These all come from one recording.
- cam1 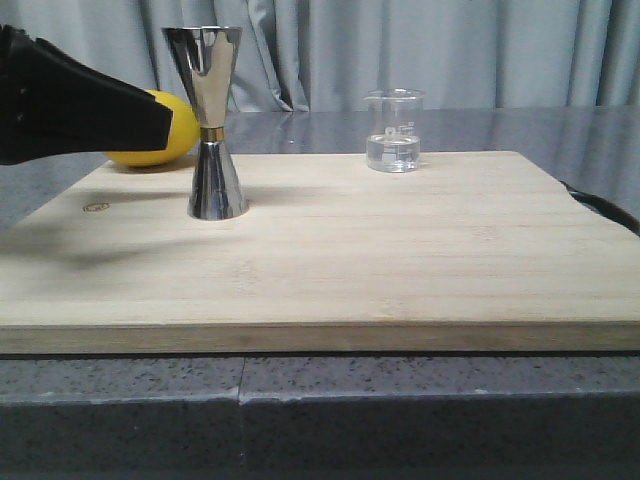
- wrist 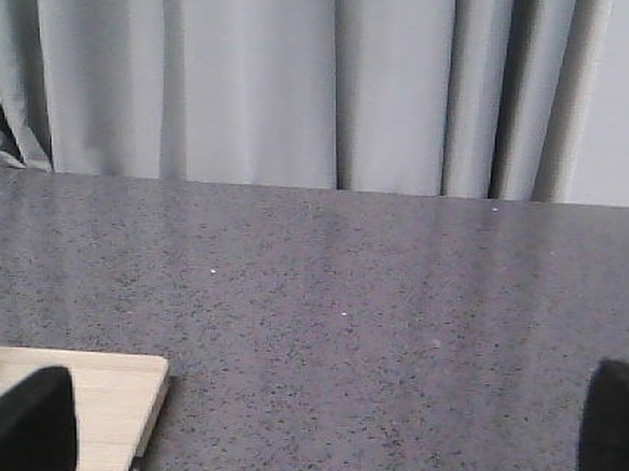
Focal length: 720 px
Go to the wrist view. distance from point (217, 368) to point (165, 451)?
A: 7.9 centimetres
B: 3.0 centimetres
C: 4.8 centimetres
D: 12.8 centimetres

A: 7.9 centimetres

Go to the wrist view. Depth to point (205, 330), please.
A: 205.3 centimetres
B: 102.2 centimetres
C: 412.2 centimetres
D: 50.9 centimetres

D: 50.9 centimetres

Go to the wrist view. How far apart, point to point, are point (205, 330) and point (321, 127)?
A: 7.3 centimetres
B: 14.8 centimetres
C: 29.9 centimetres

C: 29.9 centimetres

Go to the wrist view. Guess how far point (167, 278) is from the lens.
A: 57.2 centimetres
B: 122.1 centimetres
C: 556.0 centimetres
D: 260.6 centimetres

A: 57.2 centimetres

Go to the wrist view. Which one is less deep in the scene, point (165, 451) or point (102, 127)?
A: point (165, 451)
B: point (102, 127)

A: point (165, 451)

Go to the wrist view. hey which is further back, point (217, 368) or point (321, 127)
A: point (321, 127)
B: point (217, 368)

A: point (321, 127)

